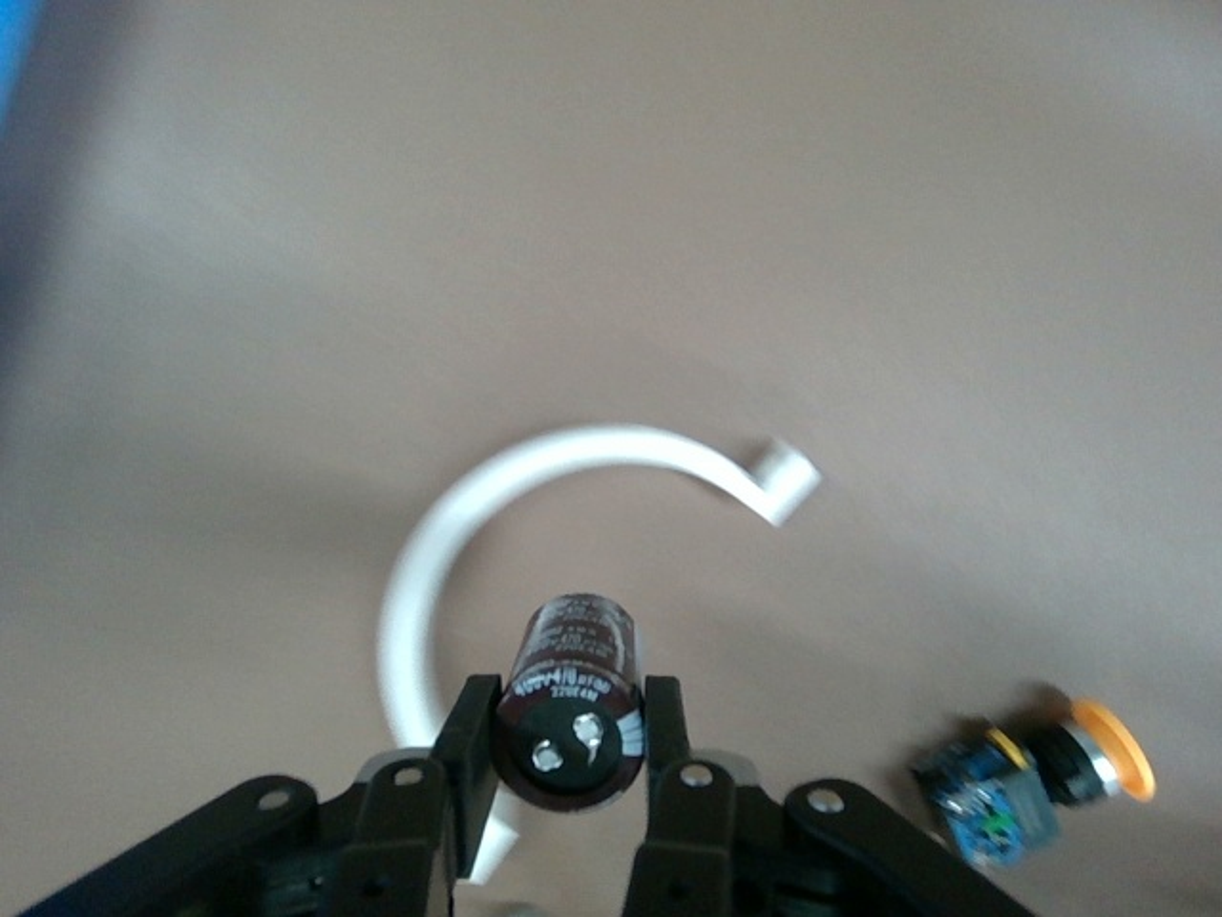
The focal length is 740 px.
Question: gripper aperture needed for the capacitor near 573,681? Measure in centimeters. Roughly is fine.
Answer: Just about 3 centimeters.

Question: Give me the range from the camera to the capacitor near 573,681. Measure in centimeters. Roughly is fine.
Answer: I'd estimate 14 centimeters.

